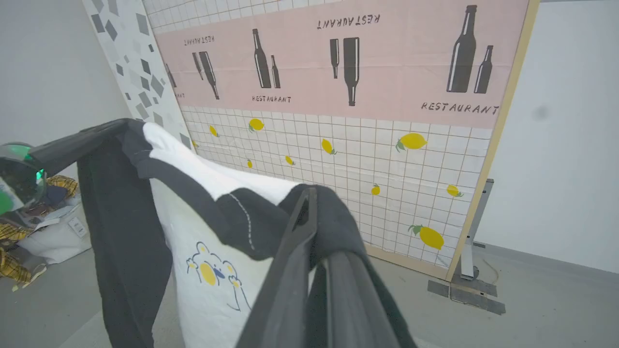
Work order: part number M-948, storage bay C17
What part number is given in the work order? M-948
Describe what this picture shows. A white and dark long-sleeved garment with a cartoon drawing is held up near a dark gripper, in front of a cloth panel printed with bottles and lemons.
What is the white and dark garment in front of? It is in front of a panel covered with a printed, gridded cloth.
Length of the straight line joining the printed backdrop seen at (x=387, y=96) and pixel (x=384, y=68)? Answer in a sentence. From the printed backdrop seen at (x=387, y=96) to pixel (x=384, y=68) it is 7.5 centimetres.
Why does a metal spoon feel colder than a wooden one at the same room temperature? Metal conducts heat away from your hand faster than wood does.
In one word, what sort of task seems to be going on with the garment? Handling
